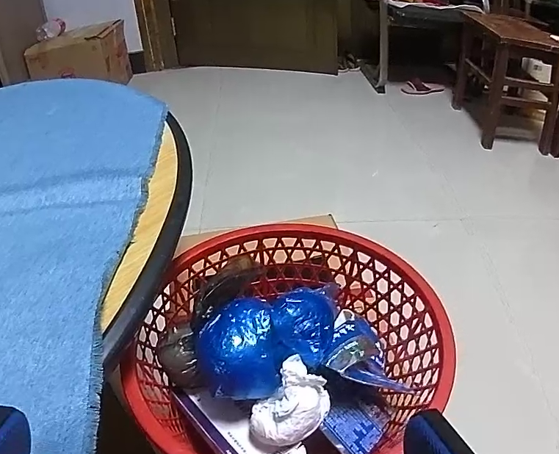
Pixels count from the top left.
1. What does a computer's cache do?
It keeps frequently used data close at hand so it can be accessed faster.
2. Along the camera's optical axis, how much farther is the surface at column 489, row 422 than the surface at column 11, row 108?
The offset in depth of the surface at column 489, row 422 relative to the surface at column 11, row 108 is 21.7 centimeters.
3. Out of the round table at pixel column 179, row 198 and the cardboard box at pixel column 80, row 51, which is closer in?
Out of the round table at pixel column 179, row 198 and the cardboard box at pixel column 80, row 51, closest to the camera is the round table.
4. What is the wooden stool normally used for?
Sitting on
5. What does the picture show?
A red plastic basket holding blue bags, a crumpled white wad and other items sits beside a round-edged table with a blue cloth, in a room with a pale tiled floor.
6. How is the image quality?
The image is slightly soft and grainy, but the main objects are clear enough to make out.
